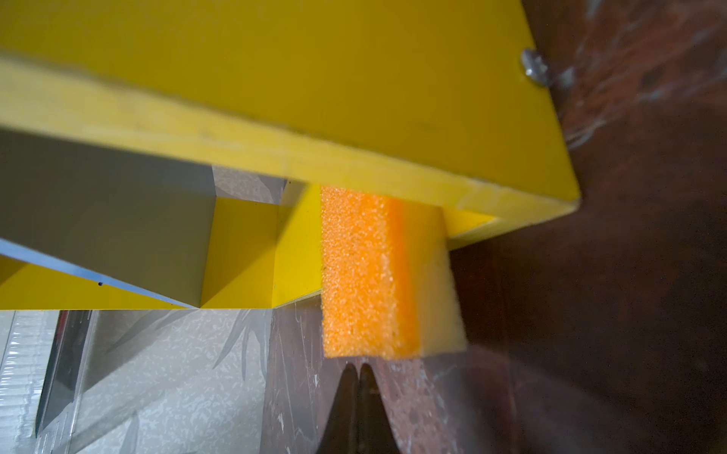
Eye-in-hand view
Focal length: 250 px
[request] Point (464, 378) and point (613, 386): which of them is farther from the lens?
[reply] It's point (464, 378).
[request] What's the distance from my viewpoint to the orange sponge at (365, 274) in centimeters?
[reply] The depth is 8.5cm.
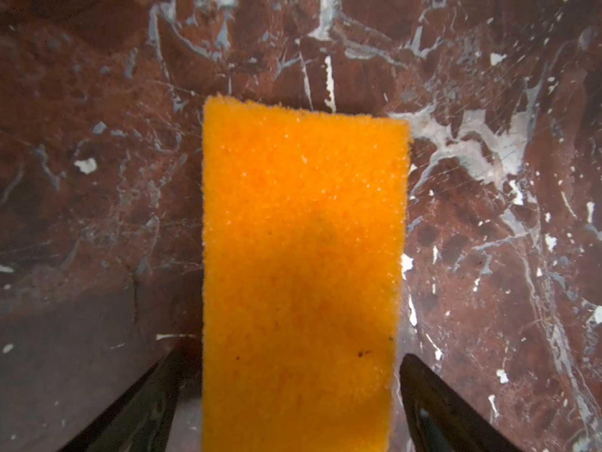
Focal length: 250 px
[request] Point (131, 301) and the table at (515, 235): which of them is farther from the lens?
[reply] It's the table at (515, 235).
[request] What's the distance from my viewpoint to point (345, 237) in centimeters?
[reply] The depth is 8.5cm.
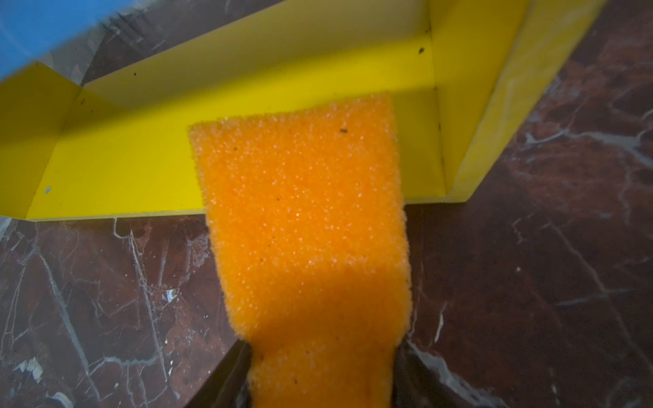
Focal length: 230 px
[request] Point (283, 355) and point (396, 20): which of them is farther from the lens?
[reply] It's point (396, 20).
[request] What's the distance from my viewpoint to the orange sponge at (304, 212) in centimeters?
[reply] The depth is 7.8cm.
